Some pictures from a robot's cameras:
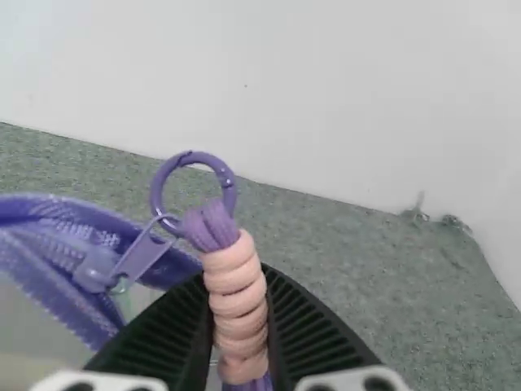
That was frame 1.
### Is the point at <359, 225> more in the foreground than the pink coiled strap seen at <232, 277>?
No

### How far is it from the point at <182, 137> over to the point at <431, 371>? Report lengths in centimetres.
About 39.0 cm

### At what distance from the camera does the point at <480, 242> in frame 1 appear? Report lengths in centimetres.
About 61.1 cm

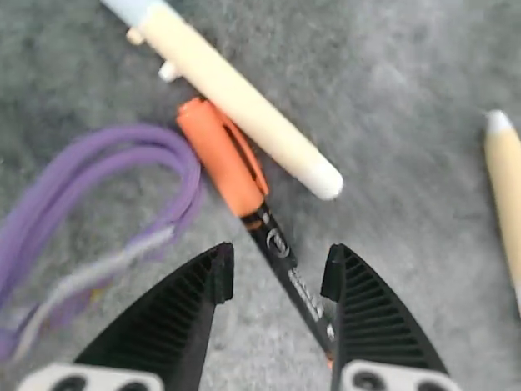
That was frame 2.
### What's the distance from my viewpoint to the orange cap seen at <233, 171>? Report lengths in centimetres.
About 12.9 cm

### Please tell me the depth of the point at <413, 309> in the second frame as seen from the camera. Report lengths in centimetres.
About 15.0 cm

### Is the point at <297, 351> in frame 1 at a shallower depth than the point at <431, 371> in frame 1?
Yes

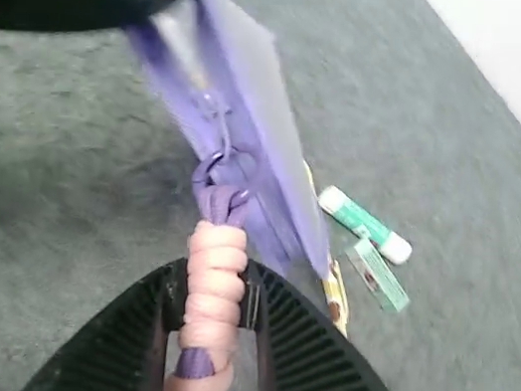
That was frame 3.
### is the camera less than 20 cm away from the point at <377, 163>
No

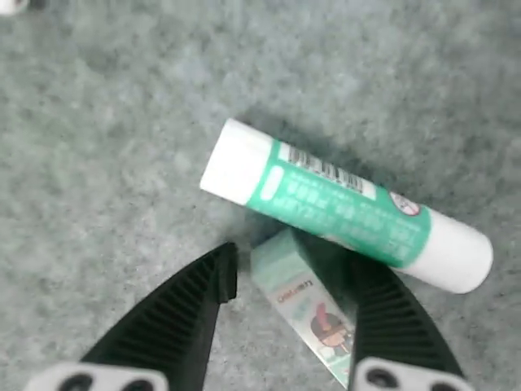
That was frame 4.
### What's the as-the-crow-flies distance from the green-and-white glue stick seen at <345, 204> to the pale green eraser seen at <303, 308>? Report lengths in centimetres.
About 3.8 cm

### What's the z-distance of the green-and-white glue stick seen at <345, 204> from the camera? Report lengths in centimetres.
About 10.0 cm

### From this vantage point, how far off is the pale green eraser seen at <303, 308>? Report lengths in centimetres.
About 11.5 cm

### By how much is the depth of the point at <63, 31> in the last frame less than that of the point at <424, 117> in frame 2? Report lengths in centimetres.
2.2 cm

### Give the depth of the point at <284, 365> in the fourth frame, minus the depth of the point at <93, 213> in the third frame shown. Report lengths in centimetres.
-15.2 cm

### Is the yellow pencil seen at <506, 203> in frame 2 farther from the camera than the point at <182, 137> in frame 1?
No

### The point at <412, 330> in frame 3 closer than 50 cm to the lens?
Yes

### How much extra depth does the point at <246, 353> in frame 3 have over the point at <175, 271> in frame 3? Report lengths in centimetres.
About 17.1 cm

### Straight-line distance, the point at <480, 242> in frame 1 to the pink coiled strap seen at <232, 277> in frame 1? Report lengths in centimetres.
About 62.9 cm

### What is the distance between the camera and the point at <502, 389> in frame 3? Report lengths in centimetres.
About 36.4 cm

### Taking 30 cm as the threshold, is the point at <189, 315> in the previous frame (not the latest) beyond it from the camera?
No

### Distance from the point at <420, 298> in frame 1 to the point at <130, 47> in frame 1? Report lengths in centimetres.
About 45.1 cm

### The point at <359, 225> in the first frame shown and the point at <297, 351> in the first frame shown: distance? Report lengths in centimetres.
About 46.5 cm

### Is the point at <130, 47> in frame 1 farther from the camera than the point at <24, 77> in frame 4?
Yes

